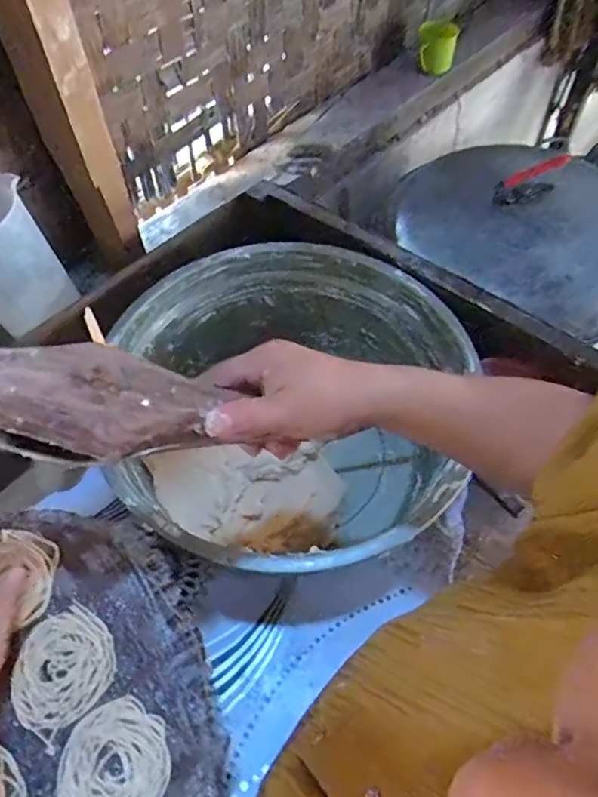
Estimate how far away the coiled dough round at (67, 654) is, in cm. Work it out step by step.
Edges: (102, 621), (18, 720)
Physical size: about 9.6 cm
Size in pixels = sqrt((102 - 18)^2 + (720 - 621)^2) = 130 px
Focal length: about 570 px
Depth = focal length * physical size / size in pixels = 570 * 9.6 / 130 = 42.1 cm
